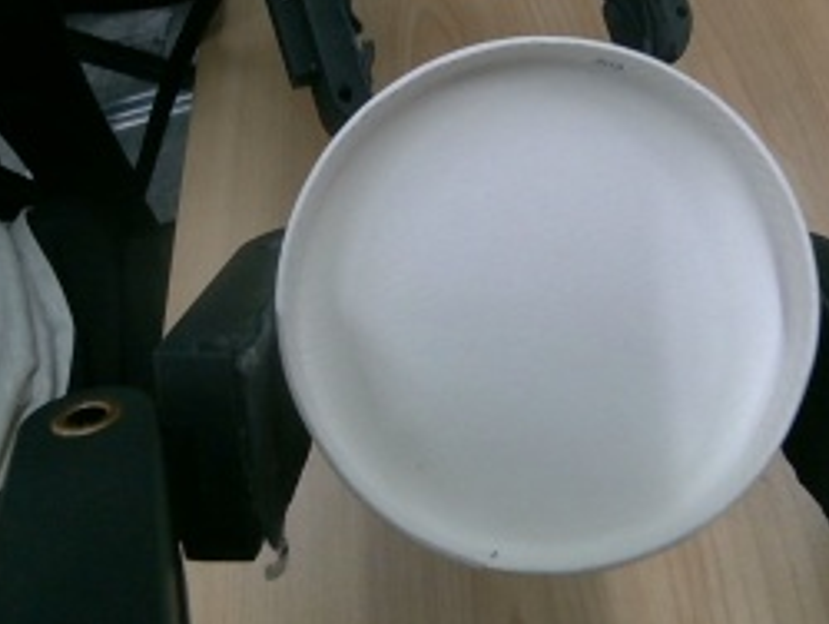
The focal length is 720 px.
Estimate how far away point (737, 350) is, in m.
0.077
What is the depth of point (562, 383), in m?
0.078
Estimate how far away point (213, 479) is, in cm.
7.1
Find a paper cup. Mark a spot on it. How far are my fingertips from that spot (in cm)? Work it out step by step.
Where the fingertips would meet: pixel (532, 290), depth ≈ 11.2 cm
Paper cup: pixel (548, 293), depth ≈ 7.9 cm
Forward = object depth − fingertip depth = 7.9 − 11.2 = -3.3 cm
Right of the fingertips ≈ -0.1 cm
Down from the fingertips ≈ -0.2 cm
Straight-line distance = √(forward² + right² + down²) = √((-3.3)² + (-0.1)² + (-0.2)²) = 3.3 cm
